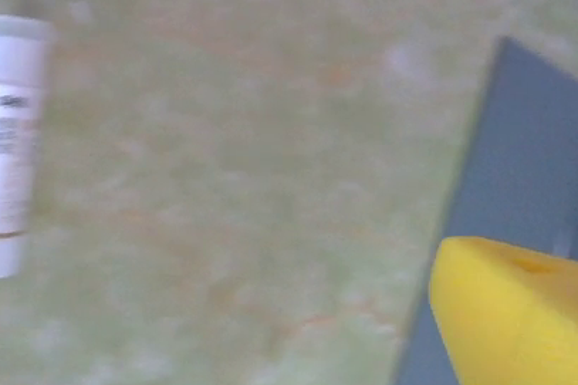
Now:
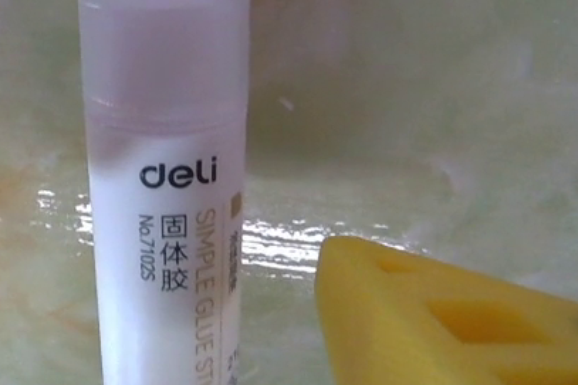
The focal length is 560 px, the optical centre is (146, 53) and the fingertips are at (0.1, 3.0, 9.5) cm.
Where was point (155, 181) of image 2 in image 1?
[5, 102]
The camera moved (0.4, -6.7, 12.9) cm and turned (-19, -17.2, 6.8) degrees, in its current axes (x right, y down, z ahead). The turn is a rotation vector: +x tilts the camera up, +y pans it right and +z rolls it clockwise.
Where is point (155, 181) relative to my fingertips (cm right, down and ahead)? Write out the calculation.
Match in image 1: (5, 102)
Lens distortion: small
Corrected for the turn = (5, 102) rotated by (19, 17.2, -6.8) degrees = (171, -80)
Disparity in y = -80 − 181 = -261 px
Pixels from centre = -80 − 53 = -133 px
Depth = (focal length × move down − pixels from centre × move ahead) / disparity = (560 × (-6.7) − (-133) × 12.9) / (-261) = (-3752 − (-1715.7)) / (-261) = -2036.3 / (-261) = 7.8 cm
Right of the camera = (x − centre x) × depth / focal length = (155 − 146) × 7.8 / 560 = 0.1 cm
Down from the camera = (y − centre y) × depth / focal length = (181 − 53) × 7.8 / 560 = 1.8 cm
From the fingertips = (right, down, depth) − fingertips = (0.1, 1.8, 7.8) − (0.1, 3.0, 9.5) = (0.0, -1.2, -1.7) cm
Would closing now pinch that exact spot? no
